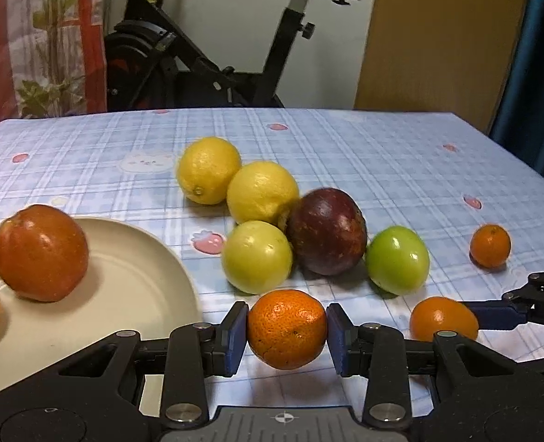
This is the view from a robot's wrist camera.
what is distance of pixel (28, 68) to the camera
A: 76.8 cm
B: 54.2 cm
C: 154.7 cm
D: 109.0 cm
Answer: A
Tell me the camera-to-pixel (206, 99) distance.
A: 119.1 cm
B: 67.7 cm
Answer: A
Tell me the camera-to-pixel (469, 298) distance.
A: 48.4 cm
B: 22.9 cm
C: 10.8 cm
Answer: B
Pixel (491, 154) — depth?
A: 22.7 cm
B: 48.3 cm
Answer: B
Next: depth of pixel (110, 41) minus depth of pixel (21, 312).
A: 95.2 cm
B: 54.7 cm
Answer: A
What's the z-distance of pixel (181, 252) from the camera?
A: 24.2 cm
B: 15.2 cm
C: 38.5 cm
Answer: A
